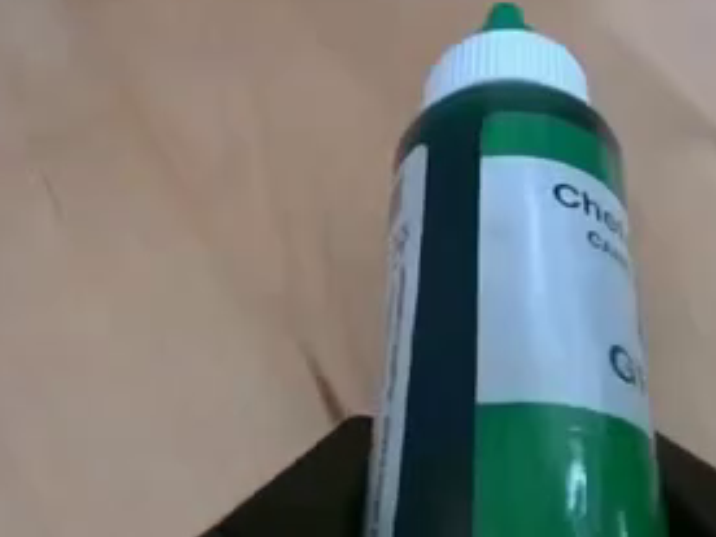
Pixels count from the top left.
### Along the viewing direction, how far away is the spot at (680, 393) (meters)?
Around 0.131m.

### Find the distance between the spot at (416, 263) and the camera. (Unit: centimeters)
Roughly 10.1cm.

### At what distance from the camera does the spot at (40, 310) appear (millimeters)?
Looks like 155mm.

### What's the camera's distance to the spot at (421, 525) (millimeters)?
78mm from the camera.

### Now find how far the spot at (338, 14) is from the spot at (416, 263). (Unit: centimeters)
It's about 10.6cm.

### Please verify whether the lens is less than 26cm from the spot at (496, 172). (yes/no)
Yes

